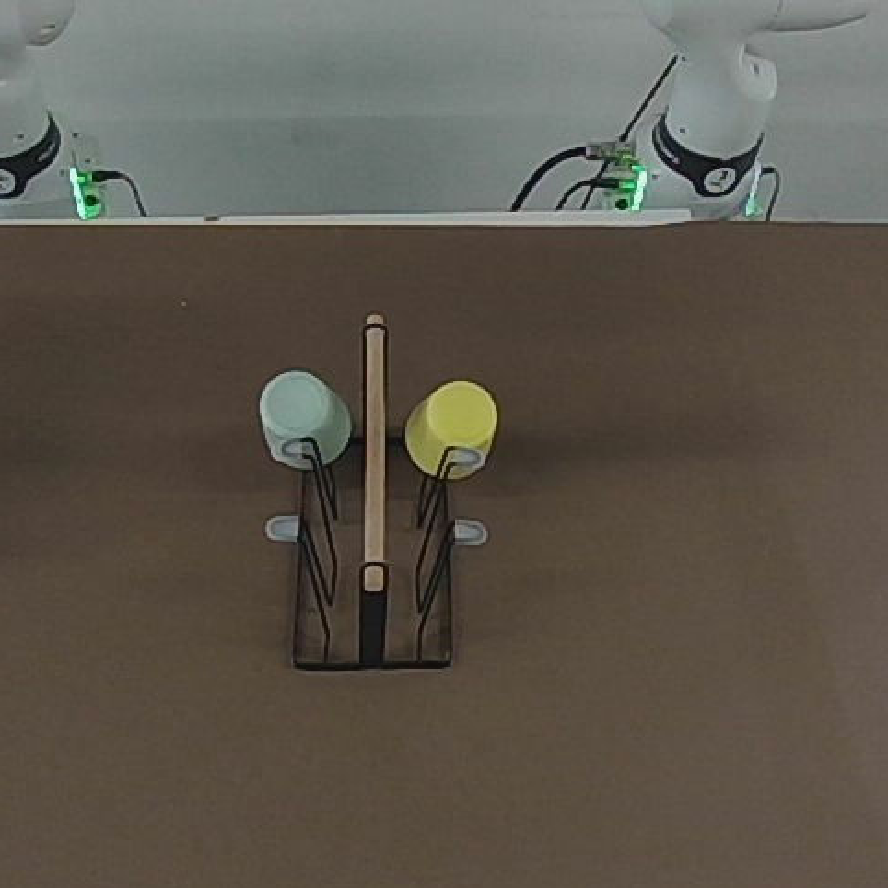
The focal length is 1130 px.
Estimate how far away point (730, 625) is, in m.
0.973
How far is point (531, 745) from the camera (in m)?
0.907
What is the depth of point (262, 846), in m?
0.859
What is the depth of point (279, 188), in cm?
202.2
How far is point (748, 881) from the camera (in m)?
0.849
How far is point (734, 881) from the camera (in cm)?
84.9
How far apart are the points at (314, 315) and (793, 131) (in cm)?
119.1
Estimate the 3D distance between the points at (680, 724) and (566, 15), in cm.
122.8
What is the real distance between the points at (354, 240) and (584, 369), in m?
0.294
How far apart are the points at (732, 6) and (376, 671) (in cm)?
74.1
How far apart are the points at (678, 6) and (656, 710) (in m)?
0.685
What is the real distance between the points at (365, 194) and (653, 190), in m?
0.775
